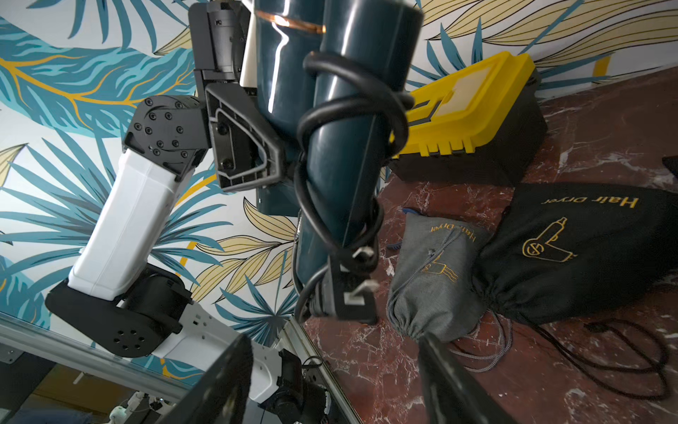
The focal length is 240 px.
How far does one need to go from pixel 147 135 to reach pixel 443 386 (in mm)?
284

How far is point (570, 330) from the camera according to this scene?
293 mm

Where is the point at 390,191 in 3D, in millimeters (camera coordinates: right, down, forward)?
(187, -51, 771)

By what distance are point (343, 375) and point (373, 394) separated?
9.1cm

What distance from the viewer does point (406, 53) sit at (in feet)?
0.254

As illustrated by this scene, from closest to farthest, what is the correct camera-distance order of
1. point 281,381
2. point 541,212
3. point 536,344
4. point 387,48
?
point 387,48 < point 536,344 < point 541,212 < point 281,381

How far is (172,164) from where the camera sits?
0.242 m

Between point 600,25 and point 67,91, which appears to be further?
point 67,91

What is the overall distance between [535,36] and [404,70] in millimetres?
606

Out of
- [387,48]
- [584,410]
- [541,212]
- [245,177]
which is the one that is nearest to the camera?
[387,48]

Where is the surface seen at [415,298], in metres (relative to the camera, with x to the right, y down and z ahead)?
(0.135, 0.137, 0.390)

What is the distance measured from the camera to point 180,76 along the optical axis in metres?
0.606

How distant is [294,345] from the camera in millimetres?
681

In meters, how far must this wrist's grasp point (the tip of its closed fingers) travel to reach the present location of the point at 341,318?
0.010

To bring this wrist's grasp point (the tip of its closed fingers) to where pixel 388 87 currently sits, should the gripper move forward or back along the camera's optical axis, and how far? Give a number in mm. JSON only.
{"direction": "back", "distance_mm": 17}

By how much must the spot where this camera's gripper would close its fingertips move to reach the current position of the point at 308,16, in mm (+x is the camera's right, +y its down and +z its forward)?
(-11, -124, 2)

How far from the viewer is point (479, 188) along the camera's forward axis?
0.516 m

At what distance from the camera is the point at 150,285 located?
32.0 cm

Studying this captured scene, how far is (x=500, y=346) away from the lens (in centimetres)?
33.4

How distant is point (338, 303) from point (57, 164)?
75.1 cm

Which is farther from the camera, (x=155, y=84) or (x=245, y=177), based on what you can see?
(x=155, y=84)

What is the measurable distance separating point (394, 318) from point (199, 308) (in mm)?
313

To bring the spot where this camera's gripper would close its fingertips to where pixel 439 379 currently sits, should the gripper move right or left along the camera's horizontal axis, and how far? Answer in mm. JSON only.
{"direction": "right", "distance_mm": 33}

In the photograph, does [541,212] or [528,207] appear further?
[528,207]

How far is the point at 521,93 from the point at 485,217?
0.208 metres

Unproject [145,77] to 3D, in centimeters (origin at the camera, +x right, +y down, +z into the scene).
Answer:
(-45.4, -29.5, 57.5)

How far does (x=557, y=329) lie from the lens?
0.302 m
